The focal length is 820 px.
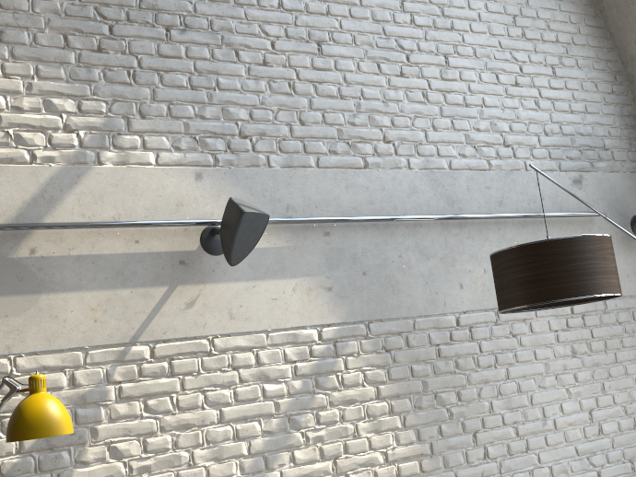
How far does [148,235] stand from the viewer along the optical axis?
144 inches

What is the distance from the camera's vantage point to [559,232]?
15.5 ft

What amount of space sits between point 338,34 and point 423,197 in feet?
3.22

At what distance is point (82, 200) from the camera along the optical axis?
11.6ft

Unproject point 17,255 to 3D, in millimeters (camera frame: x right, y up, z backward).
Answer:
(-1216, -68, -3390)

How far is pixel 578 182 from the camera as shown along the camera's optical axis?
489 centimetres

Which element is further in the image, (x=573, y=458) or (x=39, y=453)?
(x=573, y=458)

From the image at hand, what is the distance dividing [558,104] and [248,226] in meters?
2.40

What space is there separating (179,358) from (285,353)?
500 mm

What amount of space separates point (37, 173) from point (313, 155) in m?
1.32

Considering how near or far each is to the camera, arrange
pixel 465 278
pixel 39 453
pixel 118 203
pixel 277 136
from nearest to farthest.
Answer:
pixel 39 453
pixel 118 203
pixel 277 136
pixel 465 278

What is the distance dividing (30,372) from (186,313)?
0.68 meters

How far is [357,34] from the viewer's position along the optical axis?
4.39 meters

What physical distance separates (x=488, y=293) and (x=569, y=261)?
3.31 ft

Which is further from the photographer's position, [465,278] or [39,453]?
[465,278]

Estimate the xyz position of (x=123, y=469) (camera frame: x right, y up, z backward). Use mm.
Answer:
(-790, -942, -3402)

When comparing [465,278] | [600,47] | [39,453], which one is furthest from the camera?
[600,47]

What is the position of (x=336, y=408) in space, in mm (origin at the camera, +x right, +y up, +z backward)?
(91, -804, -3878)

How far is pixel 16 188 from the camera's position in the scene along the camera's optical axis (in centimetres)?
344

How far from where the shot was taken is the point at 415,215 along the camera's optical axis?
4238mm

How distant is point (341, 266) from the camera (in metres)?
4.04

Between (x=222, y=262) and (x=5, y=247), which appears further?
(x=222, y=262)

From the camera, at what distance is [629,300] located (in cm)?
487
